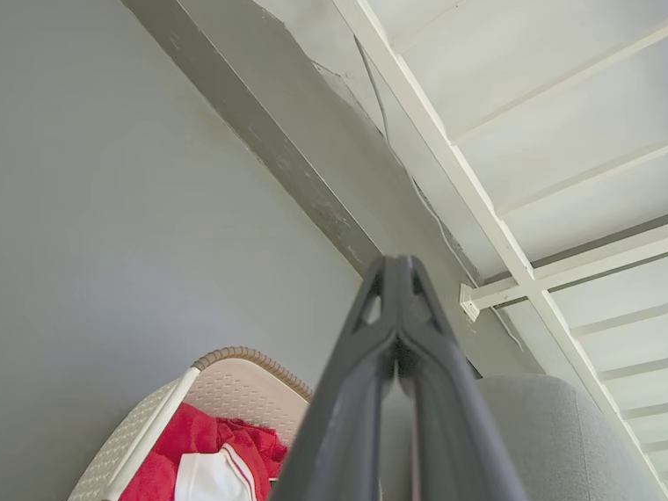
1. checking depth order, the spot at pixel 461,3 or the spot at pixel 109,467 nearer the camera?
the spot at pixel 109,467
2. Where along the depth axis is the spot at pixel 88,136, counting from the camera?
535 mm
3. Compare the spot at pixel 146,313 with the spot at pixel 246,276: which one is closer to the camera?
the spot at pixel 146,313
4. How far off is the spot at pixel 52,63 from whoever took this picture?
532 mm
